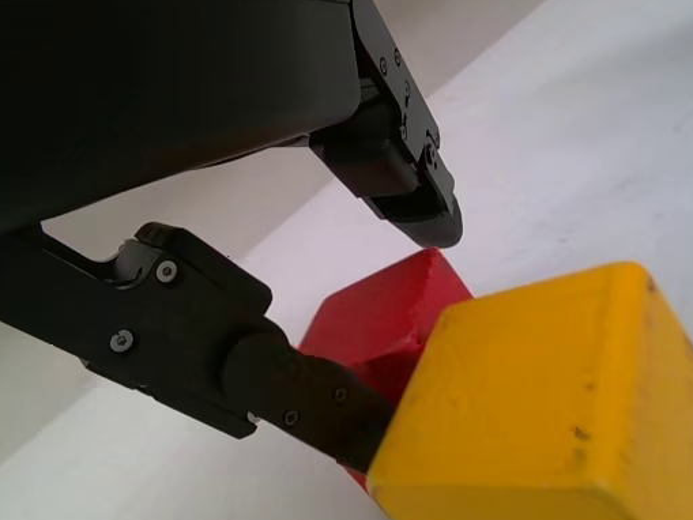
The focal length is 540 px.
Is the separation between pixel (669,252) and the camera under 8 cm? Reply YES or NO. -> NO
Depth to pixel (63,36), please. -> 4.8 cm
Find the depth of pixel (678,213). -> 19.5 cm
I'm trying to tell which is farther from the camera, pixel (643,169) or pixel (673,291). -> pixel (643,169)
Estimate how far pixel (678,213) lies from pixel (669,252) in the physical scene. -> 2.2 cm
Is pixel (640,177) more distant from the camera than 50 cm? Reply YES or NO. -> NO
